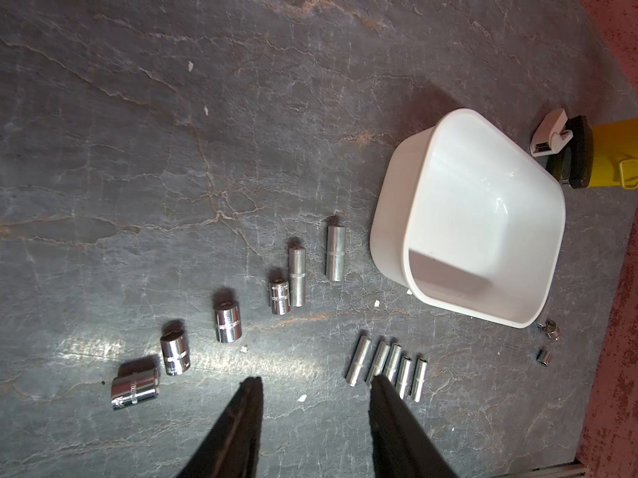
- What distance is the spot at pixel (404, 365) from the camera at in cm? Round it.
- ~31 cm
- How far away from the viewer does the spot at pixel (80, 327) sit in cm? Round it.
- ~18 cm
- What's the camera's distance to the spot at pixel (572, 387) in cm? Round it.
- ~55 cm
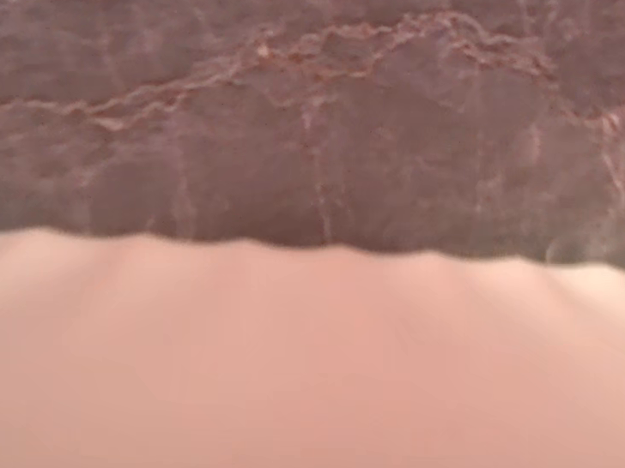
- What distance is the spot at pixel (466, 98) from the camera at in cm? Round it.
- ~9 cm
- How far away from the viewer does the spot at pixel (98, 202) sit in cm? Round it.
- ~10 cm
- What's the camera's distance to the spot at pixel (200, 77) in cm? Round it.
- ~9 cm
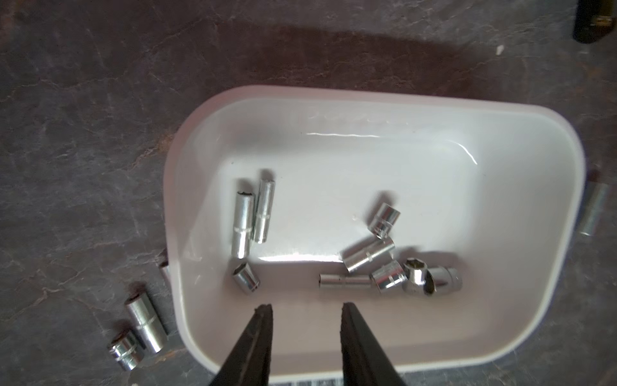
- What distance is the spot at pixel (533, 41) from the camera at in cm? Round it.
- ~18 cm
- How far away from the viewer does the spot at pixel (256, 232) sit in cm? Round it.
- ~18 cm
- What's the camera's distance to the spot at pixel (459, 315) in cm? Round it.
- ~18 cm
